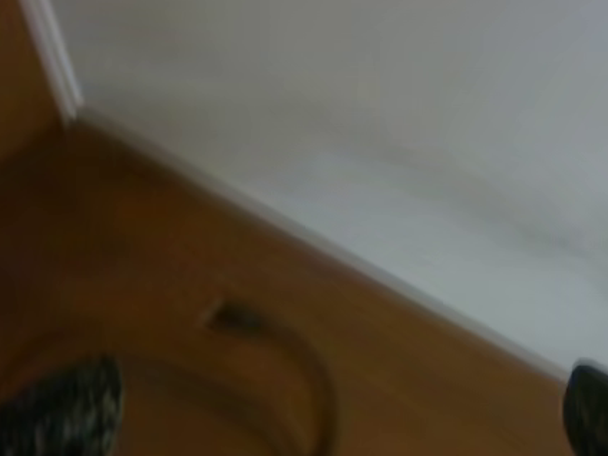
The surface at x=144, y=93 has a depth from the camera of 37.4 cm.
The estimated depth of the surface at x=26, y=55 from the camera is 38.5 cm.
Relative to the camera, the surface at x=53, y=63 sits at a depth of 40.7 cm.
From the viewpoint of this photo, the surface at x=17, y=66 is 38.4 cm away.
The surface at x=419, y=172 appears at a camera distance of 28.8 cm.
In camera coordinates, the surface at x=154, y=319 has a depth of 35.3 cm.
